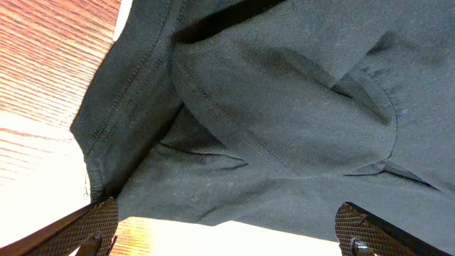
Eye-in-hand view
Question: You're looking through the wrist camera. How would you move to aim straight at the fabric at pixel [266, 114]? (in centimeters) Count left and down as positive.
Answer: -2.8, -0.7

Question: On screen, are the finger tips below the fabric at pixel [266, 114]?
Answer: yes

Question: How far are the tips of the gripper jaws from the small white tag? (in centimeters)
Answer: 12.0

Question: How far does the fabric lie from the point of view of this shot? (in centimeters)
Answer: 17.0

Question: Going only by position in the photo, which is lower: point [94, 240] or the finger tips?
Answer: point [94, 240]

